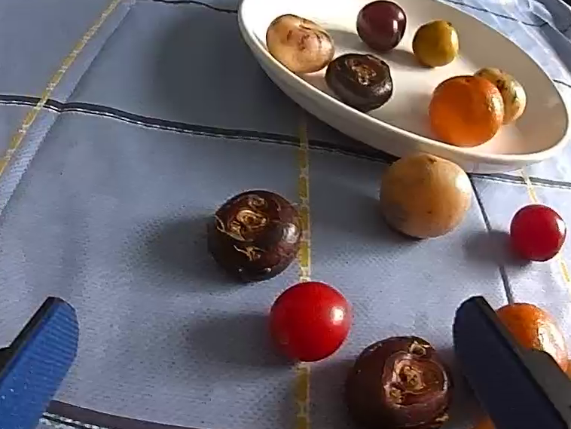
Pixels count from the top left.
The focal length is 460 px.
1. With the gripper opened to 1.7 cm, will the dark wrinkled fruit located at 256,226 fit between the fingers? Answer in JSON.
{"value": false}
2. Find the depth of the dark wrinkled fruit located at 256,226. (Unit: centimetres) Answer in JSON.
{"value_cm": 18.9}
